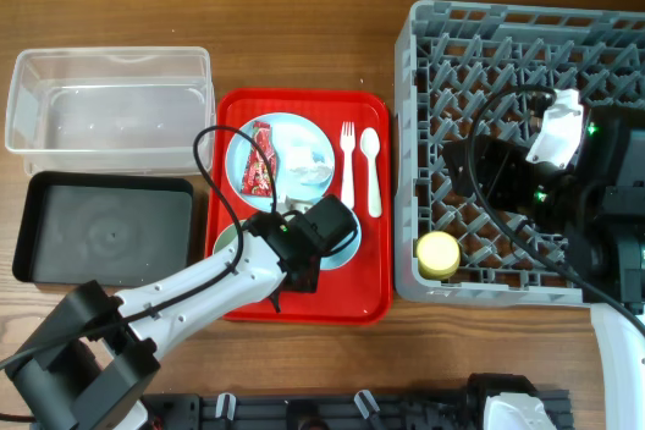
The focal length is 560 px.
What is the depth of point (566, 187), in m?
0.52
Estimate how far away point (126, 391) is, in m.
0.41
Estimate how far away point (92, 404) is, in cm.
42.3
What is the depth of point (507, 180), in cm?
56.3
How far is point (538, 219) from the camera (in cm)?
54.5
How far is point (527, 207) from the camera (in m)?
0.55
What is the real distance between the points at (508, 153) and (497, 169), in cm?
1.9
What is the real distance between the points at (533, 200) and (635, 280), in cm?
14.3
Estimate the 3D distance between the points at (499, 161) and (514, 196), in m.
0.04
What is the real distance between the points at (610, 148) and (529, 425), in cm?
32.5
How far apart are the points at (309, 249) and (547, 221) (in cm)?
23.4
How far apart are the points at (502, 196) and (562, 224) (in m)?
0.07
